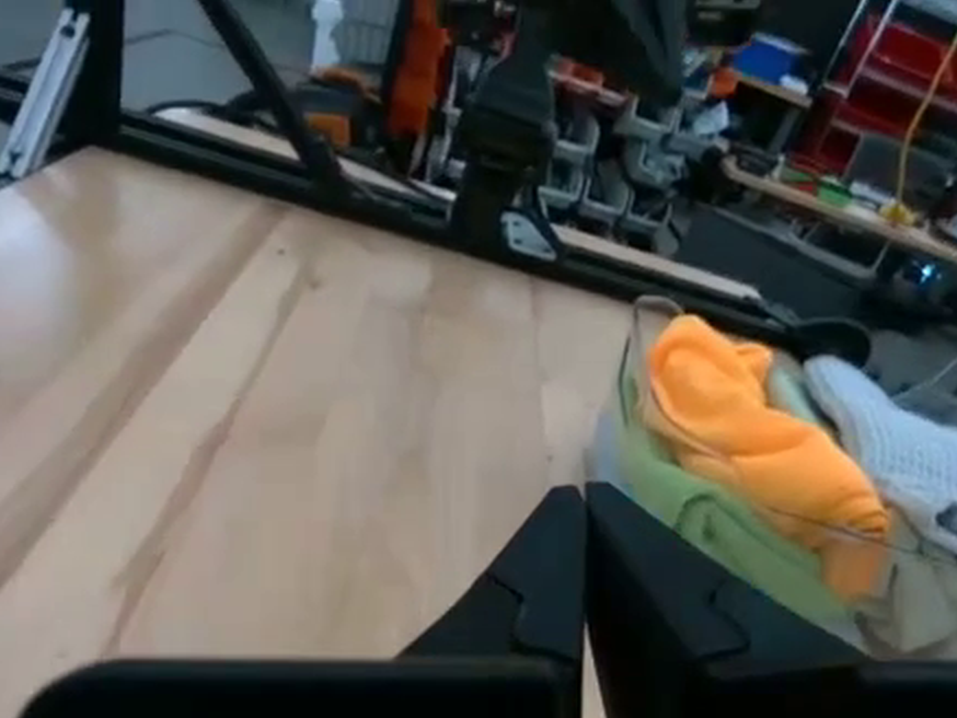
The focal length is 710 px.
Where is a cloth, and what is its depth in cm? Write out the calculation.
Pixel: (741, 443)
Edge pixels: (651, 348), (883, 538)
Size in the image = sqrt((883 - 651)^2 + (538 - 348)^2) = 300 px
True size ≈ 15.7 cm
Distance = focal length * true size / size in the image = 710 * 15.7 / 300 = 37.2 cm
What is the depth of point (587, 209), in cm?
225.4
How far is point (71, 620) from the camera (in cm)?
26.7
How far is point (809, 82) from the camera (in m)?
3.576
